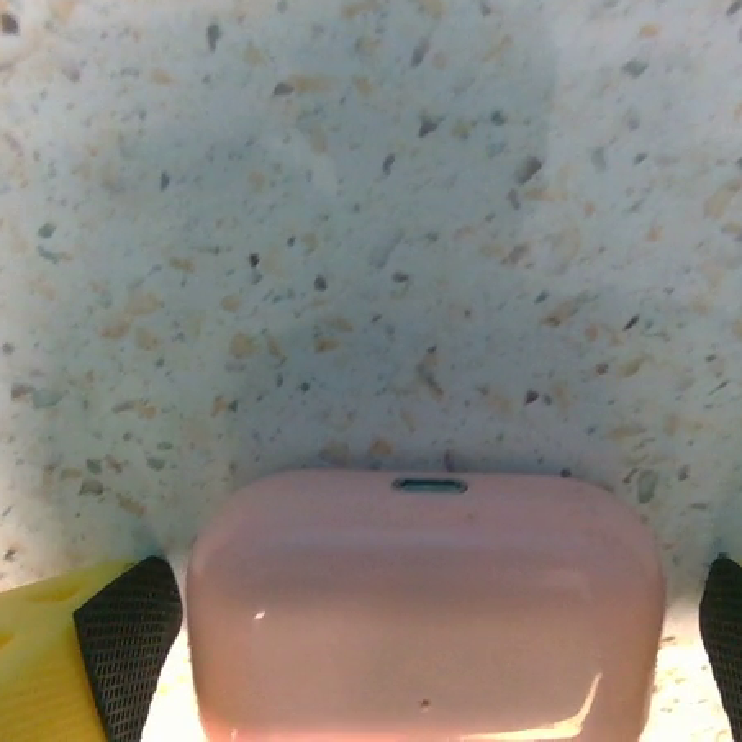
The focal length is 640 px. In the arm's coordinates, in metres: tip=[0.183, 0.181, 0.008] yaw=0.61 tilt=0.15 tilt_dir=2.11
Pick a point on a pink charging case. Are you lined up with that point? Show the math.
Pink charging case: at (426, 610)
Going straight down, the gripper lands at: (434, 593)
Offset right in the picture ≈ -0.002 m
Offset up in the picture ≈ 0.010 m, after correcting for the viewing angle (in raw pixels, the point is below the landing spot)
Picture right, in the arm's axes = (cos(yaw), sin(yaw)) = (cos(0.61), sin(0.61)) = (0.820, 0.573)
Picture up, in the arm's axes = (-sin(yaw), cos(yaw)) = (-0.573, 0.820)
Move = offset right * picture right + offset up * picture up = -0.002 * (0.820, 0.573) + 0.010 * (-0.573, 0.820) = (-0.007, 0.007) m
Target = tip + move = (0.183, 0.181) + (-0.007, 0.007) = (0.176, 0.188) m
Length of the move = sqrt((-0.007)^2 + 0.007^2) = 0.010 m
Lined up (within 0.02 m)? 0.010 < 0.02, so yes
